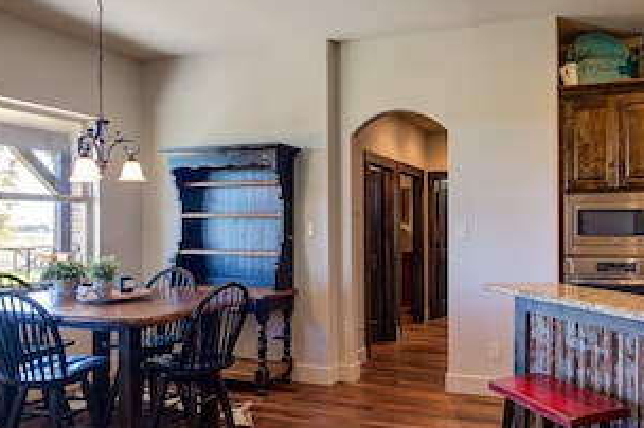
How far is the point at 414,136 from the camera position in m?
7.23

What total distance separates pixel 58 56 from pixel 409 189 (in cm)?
424

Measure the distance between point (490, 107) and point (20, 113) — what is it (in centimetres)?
364

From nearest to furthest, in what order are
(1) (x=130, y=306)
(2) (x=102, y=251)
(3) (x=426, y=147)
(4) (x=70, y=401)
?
(1) (x=130, y=306) → (4) (x=70, y=401) → (2) (x=102, y=251) → (3) (x=426, y=147)

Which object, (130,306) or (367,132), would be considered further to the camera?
(367,132)

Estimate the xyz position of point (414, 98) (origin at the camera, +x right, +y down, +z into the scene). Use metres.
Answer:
(0.77, -0.93, 4.46)

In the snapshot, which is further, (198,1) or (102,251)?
(102,251)

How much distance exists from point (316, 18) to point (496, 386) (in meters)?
3.03

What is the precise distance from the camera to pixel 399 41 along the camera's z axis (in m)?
4.52

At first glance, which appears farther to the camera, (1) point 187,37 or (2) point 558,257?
(1) point 187,37

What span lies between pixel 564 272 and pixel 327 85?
2.41 meters

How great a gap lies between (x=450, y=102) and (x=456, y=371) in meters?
2.12

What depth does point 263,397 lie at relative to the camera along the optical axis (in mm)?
4346

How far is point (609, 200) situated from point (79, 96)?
431 cm

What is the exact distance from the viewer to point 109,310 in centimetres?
327

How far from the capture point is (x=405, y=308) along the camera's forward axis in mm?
7639

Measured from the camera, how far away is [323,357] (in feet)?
15.4

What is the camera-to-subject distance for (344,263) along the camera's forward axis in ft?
15.5

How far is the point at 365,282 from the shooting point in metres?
5.77

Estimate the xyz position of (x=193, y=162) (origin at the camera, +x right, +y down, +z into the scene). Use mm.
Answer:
(-1089, -453, 5163)

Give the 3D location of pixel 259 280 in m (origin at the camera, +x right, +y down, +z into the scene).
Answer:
(-0.50, 0.59, 4.93)

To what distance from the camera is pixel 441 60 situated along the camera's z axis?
4362mm

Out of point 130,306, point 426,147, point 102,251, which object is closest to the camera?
point 130,306
